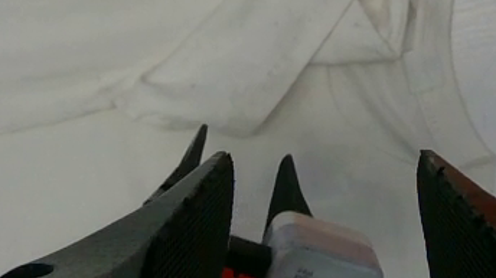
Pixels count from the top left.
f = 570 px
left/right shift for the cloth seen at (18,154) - left 24.8 cm
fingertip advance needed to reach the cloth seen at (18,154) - 16.0 cm
